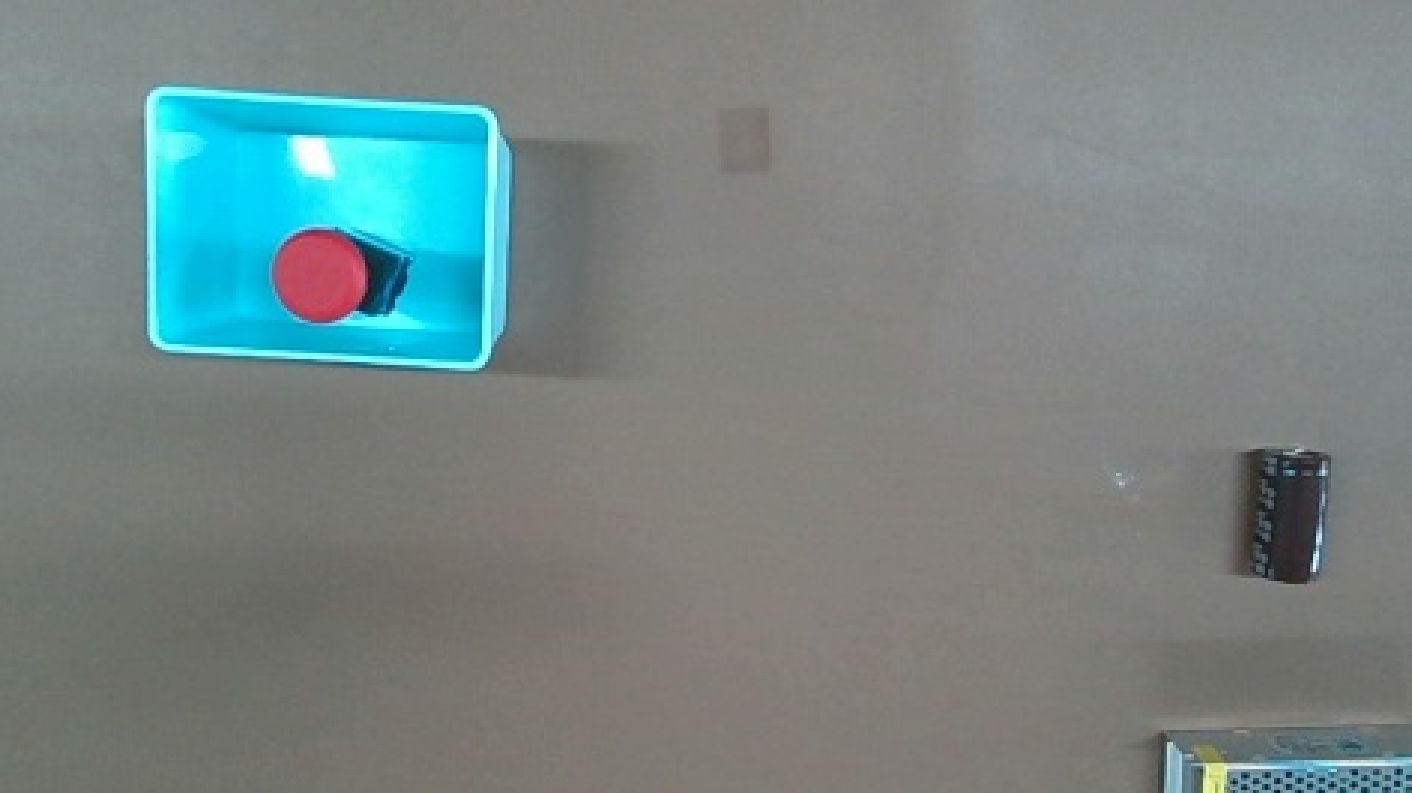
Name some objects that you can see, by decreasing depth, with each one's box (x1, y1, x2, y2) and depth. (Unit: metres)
black cylindrical capacitor: [1250, 449, 1331, 584], 0.549 m
blue plastic bin: [147, 87, 512, 371], 0.536 m

